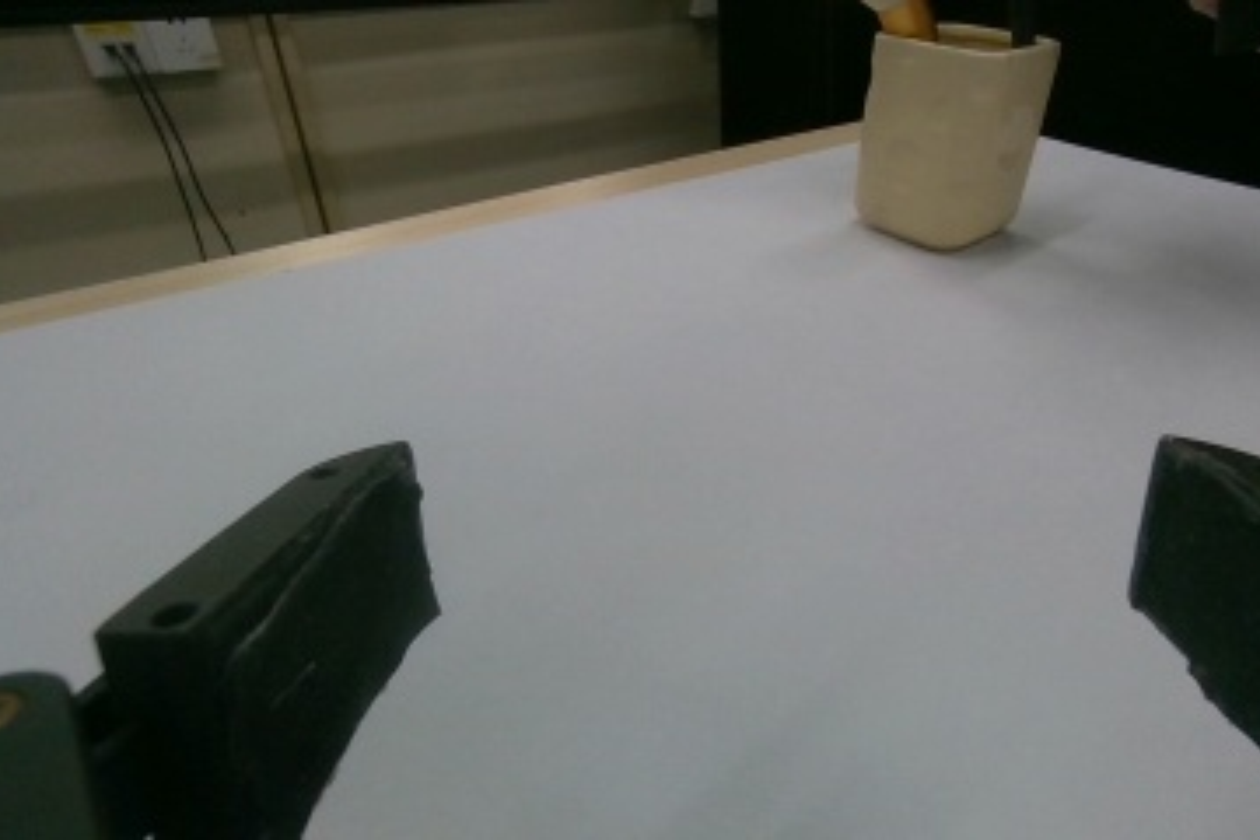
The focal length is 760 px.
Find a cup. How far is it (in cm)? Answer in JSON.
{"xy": [957, 89], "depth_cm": 38.7}
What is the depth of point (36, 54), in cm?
106.0
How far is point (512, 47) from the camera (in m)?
1.513
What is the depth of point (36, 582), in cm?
22.0
